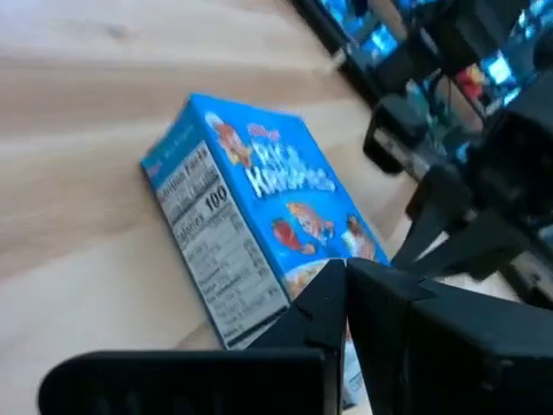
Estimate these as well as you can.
[request] Next, the distance between point 194,148 and point 265,37. Give it in centimeters. Tell me briefly.
[reply] Just about 31.0 centimetres.
[request] Next, the distance between point 194,347 and point 421,250. Give it in centimeters. Tell me briefly.
[reply] Just about 14.0 centimetres.
[request] Next, the distance between point 216,186 and point 81,312. Give it in centimeters. Tell me briefly.
[reply] Just about 7.0 centimetres.
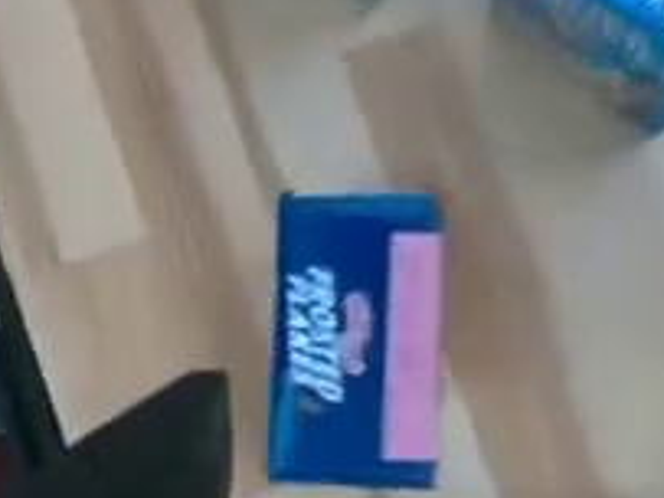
[request] Next, the distance between point 332,80 and point 462,339. Give it in centimeters. Tell me briefly.
[reply] Just about 10.4 centimetres.
[request] Next, the distance between point 626,257 and point 574,96. Give it in centimeters. Tell me briefly.
[reply] Just about 5.9 centimetres.
[request] Next, the distance between point 420,63 and point 659,237. Give it in centimeters. Tell me briefly.
[reply] Just about 10.4 centimetres.
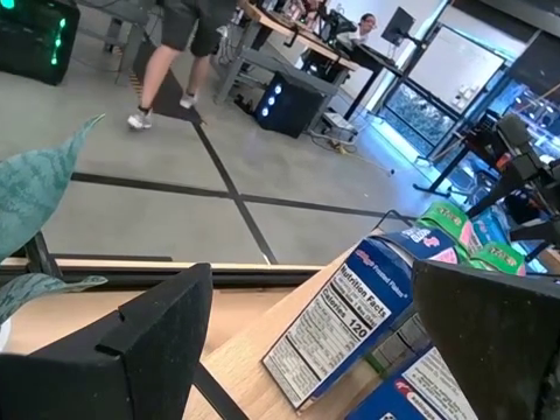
[request] Next, the distance between point 421,188 and point 1,256. Give it in centimeters. Tell me briefly.
[reply] Just about 356.1 centimetres.
[request] Next, the distance between point 19,286 and point 307,105. Give it in centimeters. Tell me briefly.
[reply] Just about 249.4 centimetres.
[request] Next, the distance between point 291,260 and point 315,113. Give it in centimeters. Tell me briefly.
[reply] Just about 130.8 centimetres.
